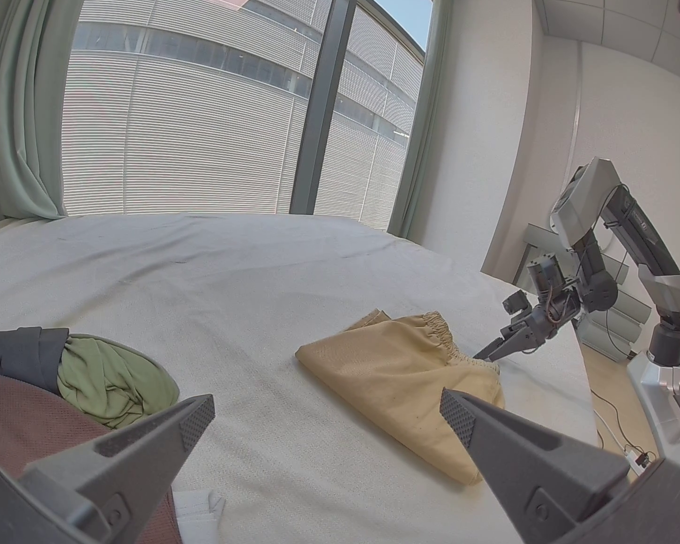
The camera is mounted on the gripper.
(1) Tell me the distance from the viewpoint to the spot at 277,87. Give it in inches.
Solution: That's 45.0 inches.
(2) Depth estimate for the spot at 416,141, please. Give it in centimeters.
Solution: It's 183.3 centimeters away.
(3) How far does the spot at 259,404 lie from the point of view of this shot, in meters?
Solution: Its depth is about 0.237 meters.
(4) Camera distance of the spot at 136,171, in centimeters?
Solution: Looks like 81.7 centimeters.
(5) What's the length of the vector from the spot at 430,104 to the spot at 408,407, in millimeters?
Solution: About 2265 millimeters apart.
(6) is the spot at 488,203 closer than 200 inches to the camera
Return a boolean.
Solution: true
